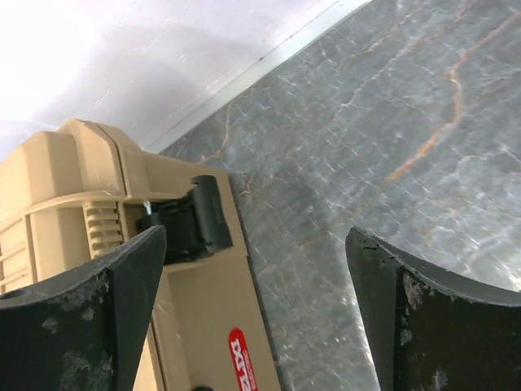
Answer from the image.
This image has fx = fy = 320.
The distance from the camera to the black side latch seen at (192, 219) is 8.7 inches.
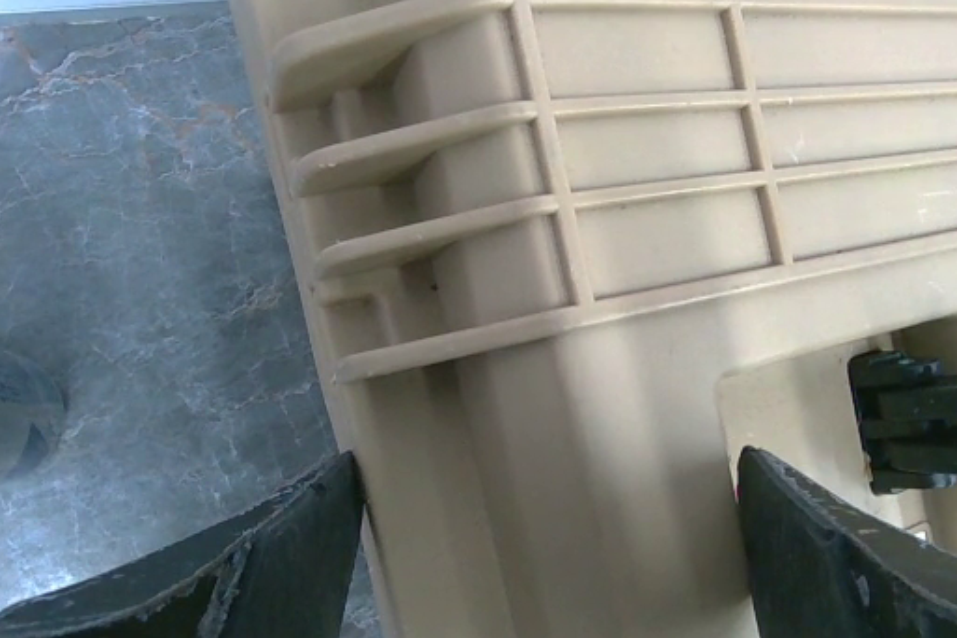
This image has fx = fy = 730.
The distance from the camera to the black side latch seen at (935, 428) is 6.6 inches.
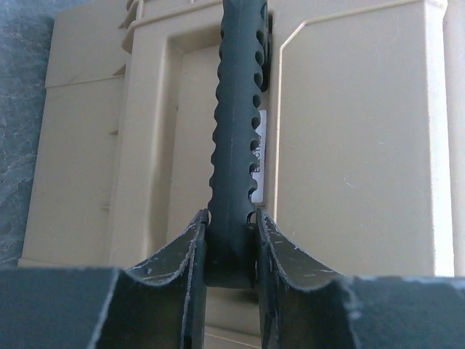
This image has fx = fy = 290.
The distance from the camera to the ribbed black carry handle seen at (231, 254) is 4.3 inches.
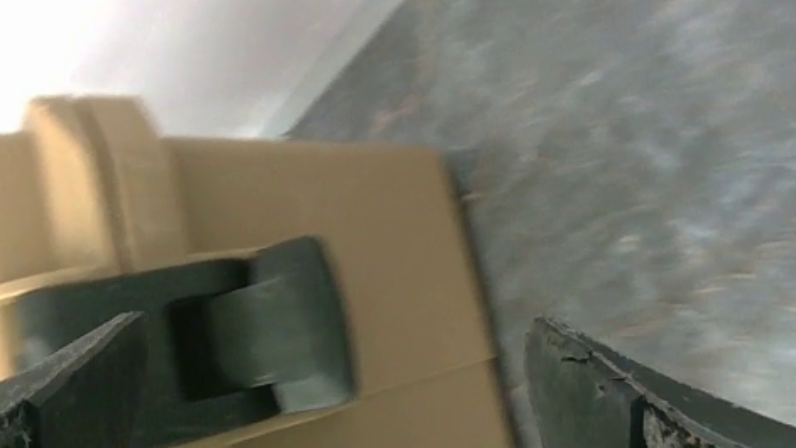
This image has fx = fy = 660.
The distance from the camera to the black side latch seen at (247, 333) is 7.7 inches.
